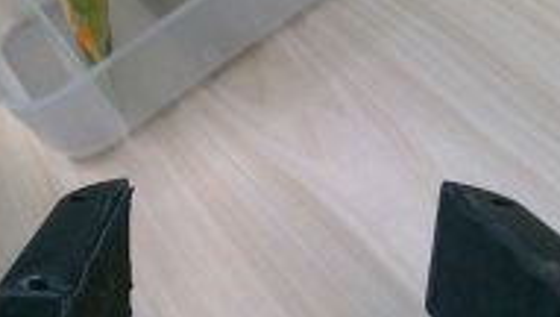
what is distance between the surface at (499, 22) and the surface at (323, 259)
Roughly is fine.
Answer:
0.13 m
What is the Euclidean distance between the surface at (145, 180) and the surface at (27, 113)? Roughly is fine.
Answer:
0.06 m
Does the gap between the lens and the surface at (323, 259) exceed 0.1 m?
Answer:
yes
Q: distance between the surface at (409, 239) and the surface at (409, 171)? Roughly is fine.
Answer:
0.03 m
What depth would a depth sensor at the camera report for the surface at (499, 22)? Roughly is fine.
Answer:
0.28 m
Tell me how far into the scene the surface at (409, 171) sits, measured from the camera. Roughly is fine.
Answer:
0.25 m
